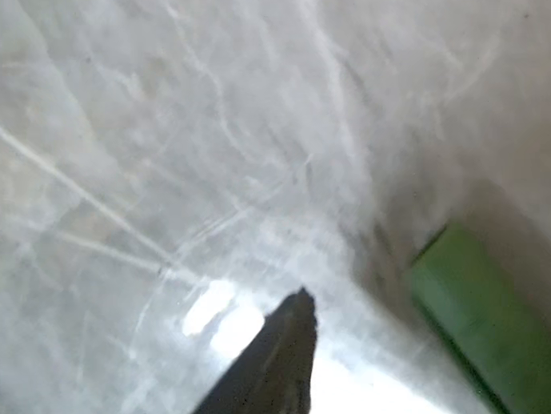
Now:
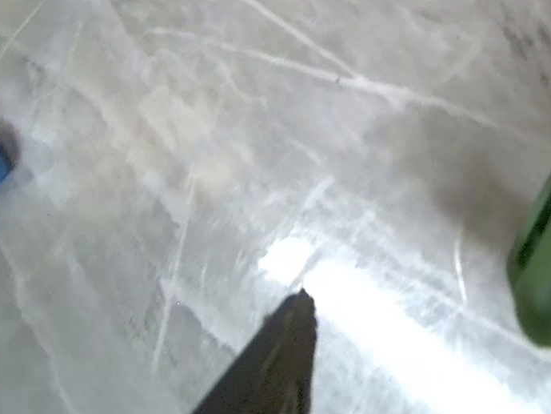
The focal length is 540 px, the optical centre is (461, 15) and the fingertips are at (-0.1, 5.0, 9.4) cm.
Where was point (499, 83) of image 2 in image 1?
[333, 283]
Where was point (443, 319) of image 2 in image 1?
out of view
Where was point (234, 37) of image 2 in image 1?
[41, 215]
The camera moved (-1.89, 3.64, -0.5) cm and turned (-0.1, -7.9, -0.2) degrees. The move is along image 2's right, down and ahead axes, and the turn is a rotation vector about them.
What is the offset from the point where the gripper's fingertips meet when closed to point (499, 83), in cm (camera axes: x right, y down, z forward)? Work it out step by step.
In image 1: (333, 283)
Lens distortion: small
Corrected for the turn = (333, 283) rotated by (0.1, 7.9, 0.2) degrees = (409, 275)
Shift in y = 275 − 83 = 192 px
Pixels from centre = 275 − 15 = 260 px
Depth = (focal length × move down − pixels from centre × move ahead) ÷ shift = (540 × 3.64 − 260 × (-0.5)) ÷ 192 = (1965.6 − (-130)) ÷ 192 = 2095.6 ÷ 192 = 10.9 cm
Right of the camera = (x − centre x) × depth ÷ focal length = (499 − 461) × 10.9 ÷ 540 = 0.8 cm
Down from the camera = (y − centre y) × depth ÷ focal length = (83 − 15) × 10.9 ÷ 540 = 1.4 cm
Offset = (right, down, depth) − fingertips = (0.8, 1.4, 10.9) − (-0.1, 5.0, 9.4) = (0.9, -3.6, 1.5) cm
Between the fingers? no
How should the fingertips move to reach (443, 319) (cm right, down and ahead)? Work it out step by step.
In image 1: out of view, so can't triangulate
Depth ≈ 11.9 cm
Right of the camera ≈ -0.4 cm
Down from the camera ≈ 6.3 cm
Offset = (right, down, depth) − fingertips = (-0.4, 6.3, 11.9) − (-0.1, 5.0, 9.4) = (-0.3, 1.3, 2.5) cm
Between the fingers? no
